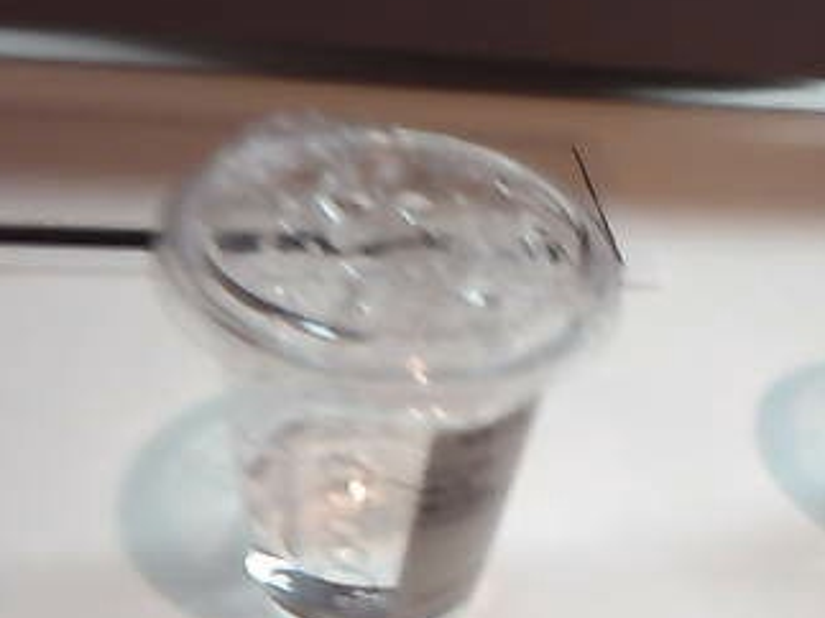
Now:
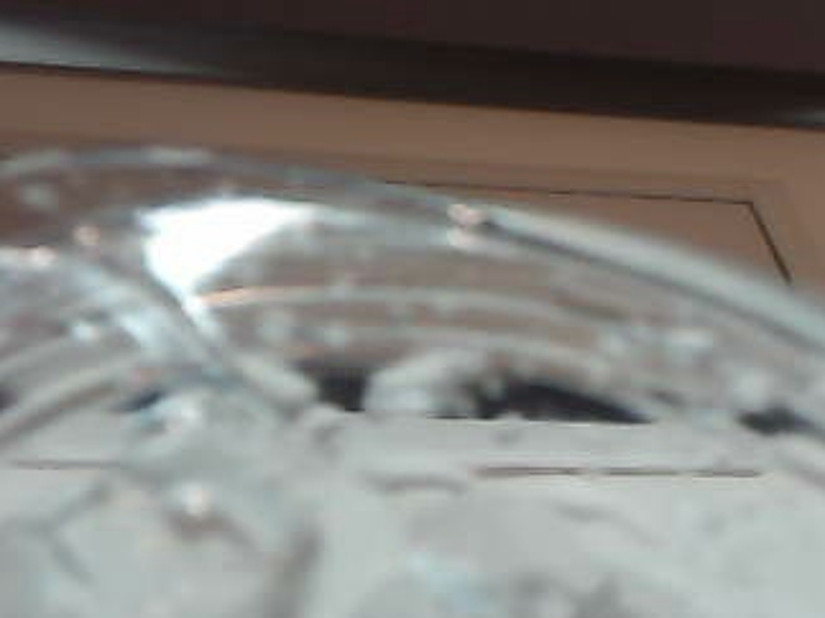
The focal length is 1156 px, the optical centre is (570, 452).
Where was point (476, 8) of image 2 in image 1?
[397, 24]
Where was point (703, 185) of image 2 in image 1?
[543, 134]
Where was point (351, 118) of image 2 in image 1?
[319, 94]
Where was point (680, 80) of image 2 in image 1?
[530, 68]
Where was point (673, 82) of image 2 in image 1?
[525, 69]
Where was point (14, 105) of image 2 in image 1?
[111, 88]
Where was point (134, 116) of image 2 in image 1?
[185, 94]
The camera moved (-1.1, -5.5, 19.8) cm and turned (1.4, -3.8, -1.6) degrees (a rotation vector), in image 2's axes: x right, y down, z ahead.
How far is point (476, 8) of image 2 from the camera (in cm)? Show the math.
Match in image 1: (397, 24)
Lens distortion: small
Without the rotation = (397, 24) rotated by (-1.4, 3.8, 1.6) degrees = (487, 55)
Disparity in y = 55 - 8 = 47 px
Pixels from centre = 55 - 452 = -397 px
Depth = (focal length × move down - pixels from centre × move ahead) / disparity = (1156 × (-5.5) - (-397) × 19.8) / 47 = (-6358 - (-7860.6)) / 47 = 1502.6 / 47 = 32.0 cm
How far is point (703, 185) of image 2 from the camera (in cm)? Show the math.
Match in image 1: (543, 134)
Lens distortion: small
Without the rotation = (543, 134) rotated by (-1.4, 3.8, 1.6) degrees = (628, 164)
Disparity in x = 628 - 703 = -75 px
Pixels from centre = 628 - 570 = 58 px
Depth = (focal length × move right - pixels from centre × move ahead) / disparity = (1156 × (-1.1) - 58 × 19.8) / (-75) = (-1271.6 - 1148.4) / (-75) = -2420 / (-75) = 32.3 cm
